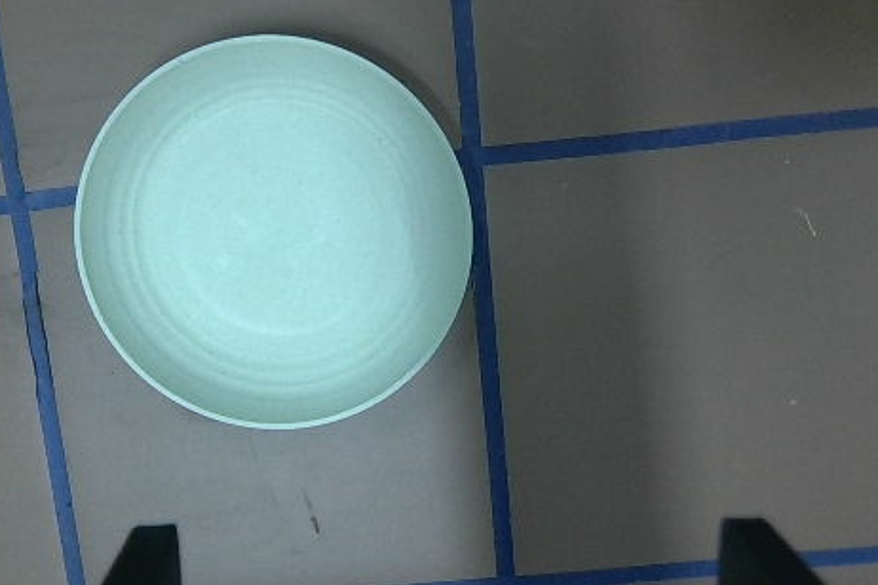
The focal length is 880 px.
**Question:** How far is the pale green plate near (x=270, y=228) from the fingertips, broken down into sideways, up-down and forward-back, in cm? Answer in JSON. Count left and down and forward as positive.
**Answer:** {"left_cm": 6.8, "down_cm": -2.4, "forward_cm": 31.1}

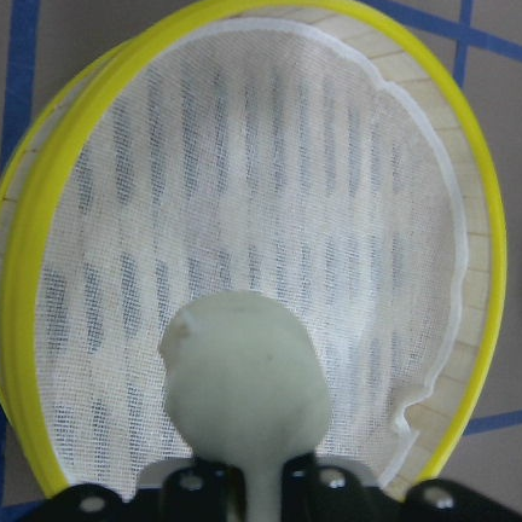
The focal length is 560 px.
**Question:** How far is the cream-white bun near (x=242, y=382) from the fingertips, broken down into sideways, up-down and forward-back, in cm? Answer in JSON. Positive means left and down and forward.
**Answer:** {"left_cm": 0.3, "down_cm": -2.4, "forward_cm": -2.2}

